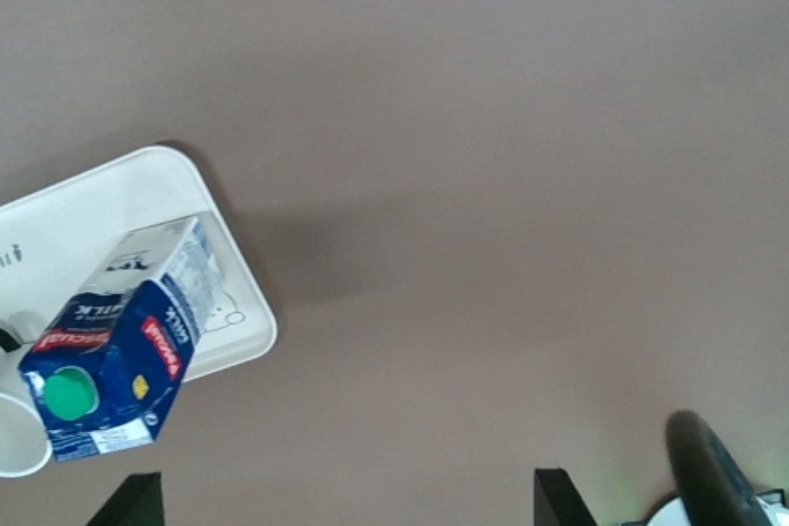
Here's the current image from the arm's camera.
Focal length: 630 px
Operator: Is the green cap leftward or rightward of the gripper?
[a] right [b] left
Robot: b
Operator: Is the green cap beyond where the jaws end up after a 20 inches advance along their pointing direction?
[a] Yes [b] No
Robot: b
